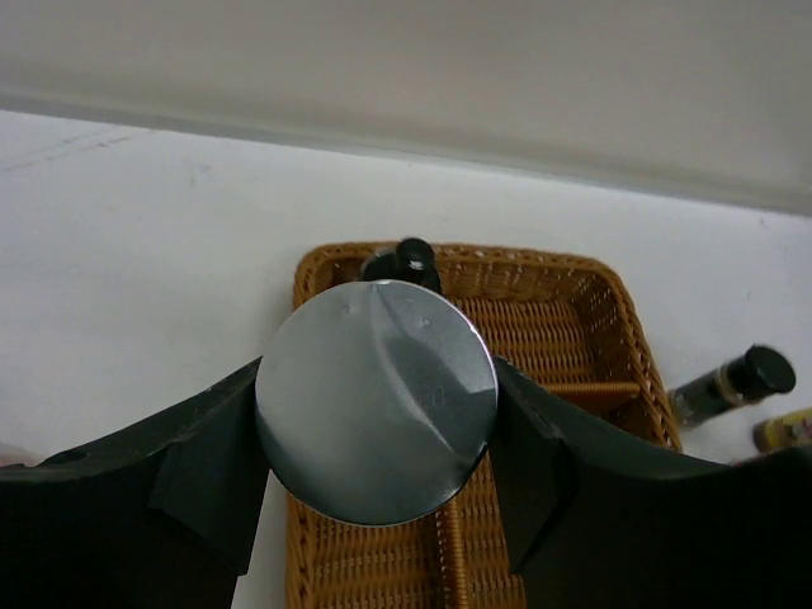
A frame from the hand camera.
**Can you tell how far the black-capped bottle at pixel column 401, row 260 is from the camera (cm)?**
29.9

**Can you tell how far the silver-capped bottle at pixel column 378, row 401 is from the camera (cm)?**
11.4

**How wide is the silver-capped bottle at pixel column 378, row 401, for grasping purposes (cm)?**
5.6

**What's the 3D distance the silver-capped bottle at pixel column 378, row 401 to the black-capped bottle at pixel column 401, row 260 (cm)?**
19.1

